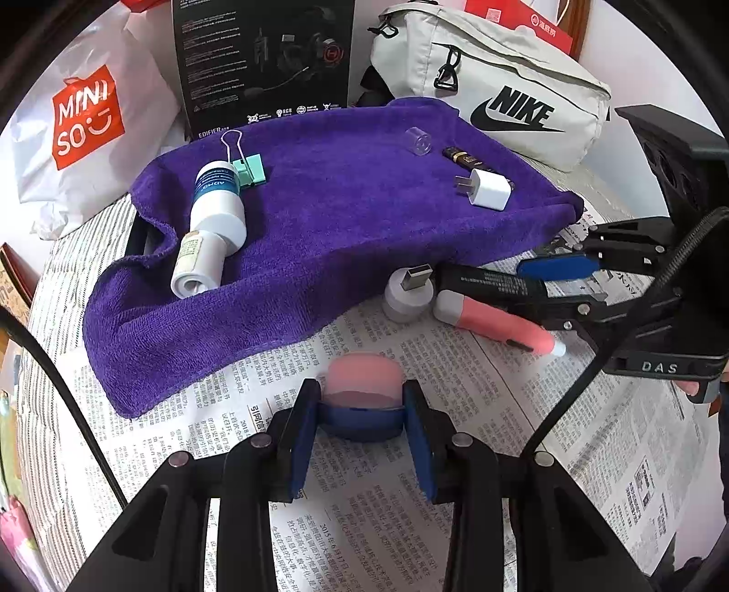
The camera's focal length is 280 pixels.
Prompt: Which is more close to camera, the spot at (410, 148) or the printed newspaper near (410, 531)?
A) the printed newspaper near (410, 531)
B) the spot at (410, 148)
Response: A

Prompt: Which is nearer in depth, the spot at (464, 372) or the spot at (302, 530)?
A) the spot at (464, 372)
B) the spot at (302, 530)
Response: B

Prompt: Straight-line distance, the printed newspaper near (410, 531) to the spot at (289, 137)?
A) 154 millimetres
B) 315 millimetres
Response: B

Prompt: What's the camera depth reading for the spot at (334, 278)?
A) 584 millimetres
B) 1270 millimetres
C) 124 millimetres
D) 269 millimetres
Response: C

Prompt: I need to know: is the spot at (289, 137) nearer the camera than the spot at (160, 381) is?
A) No
B) Yes
Response: A

Prompt: What's the z-distance of the spot at (563, 389) from the camera?
A) 267 millimetres
B) 130 millimetres
C) 63 millimetres
Response: B

